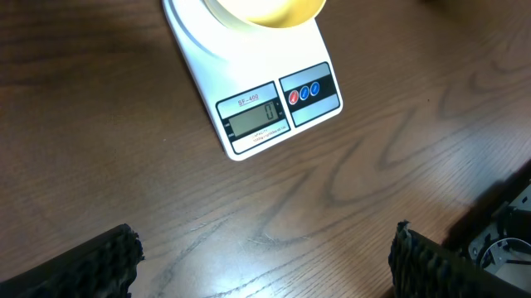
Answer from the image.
tool tip to the scale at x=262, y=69: 0.211 m
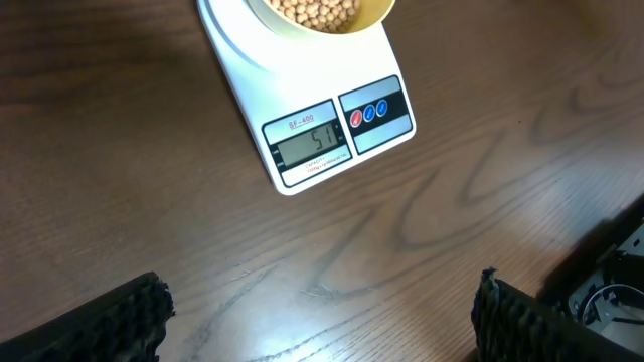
tool tip to the display: 0.193 m
